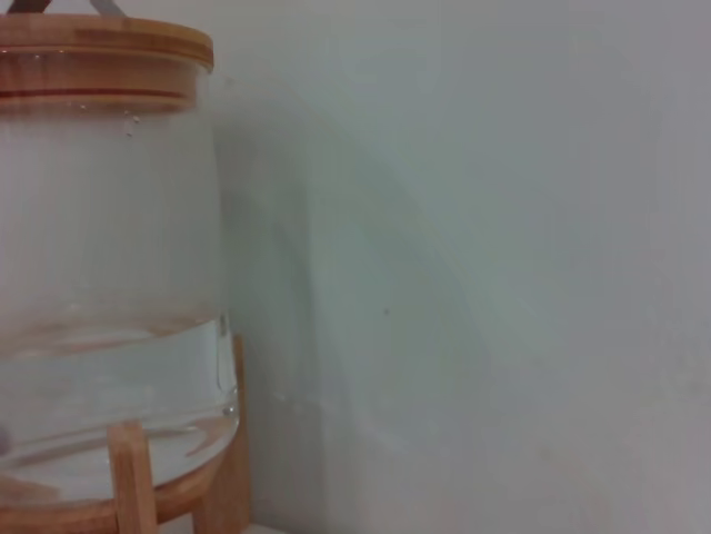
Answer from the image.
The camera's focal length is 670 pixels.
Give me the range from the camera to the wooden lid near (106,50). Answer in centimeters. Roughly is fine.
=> 29
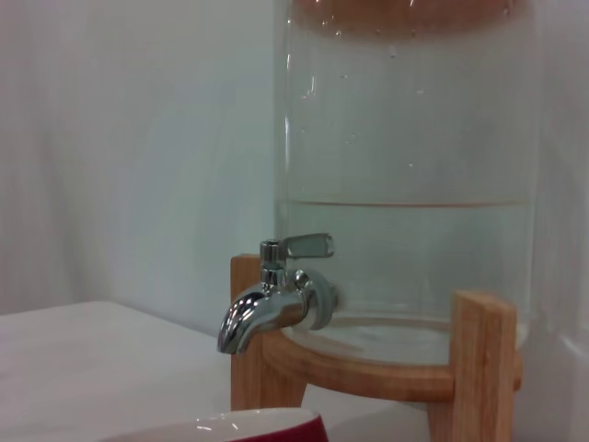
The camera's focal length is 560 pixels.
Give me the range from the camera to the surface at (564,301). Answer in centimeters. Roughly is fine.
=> 39
